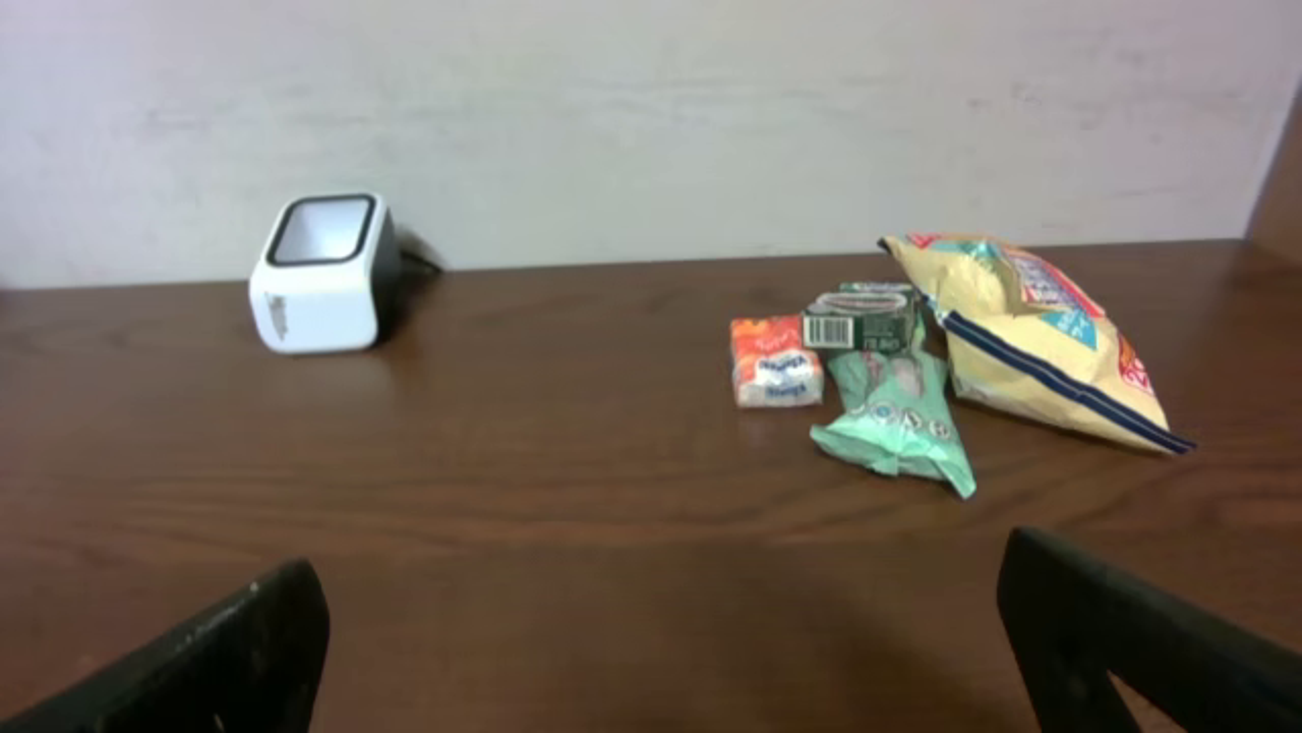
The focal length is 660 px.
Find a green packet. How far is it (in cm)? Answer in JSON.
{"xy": [892, 434], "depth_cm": 33.8}
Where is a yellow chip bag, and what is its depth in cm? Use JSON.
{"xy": [1046, 363], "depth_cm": 34.8}
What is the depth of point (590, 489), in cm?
35.8
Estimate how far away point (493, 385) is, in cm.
45.0
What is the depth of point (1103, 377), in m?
0.34
